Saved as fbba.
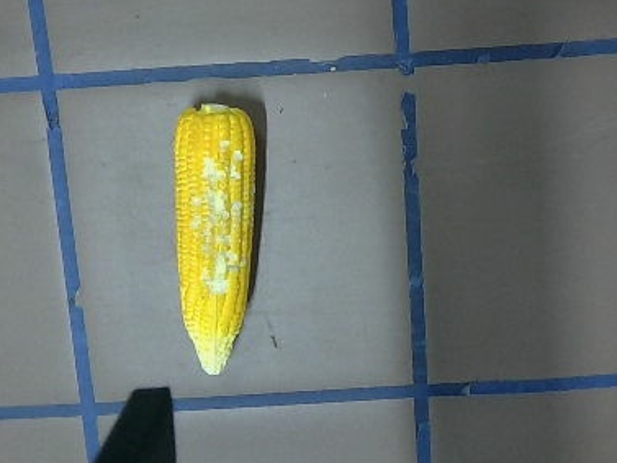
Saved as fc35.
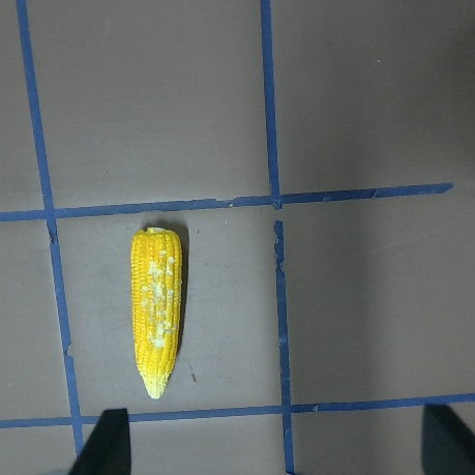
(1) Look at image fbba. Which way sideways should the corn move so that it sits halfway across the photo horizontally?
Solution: Right
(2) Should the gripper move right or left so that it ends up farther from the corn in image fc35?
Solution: Right
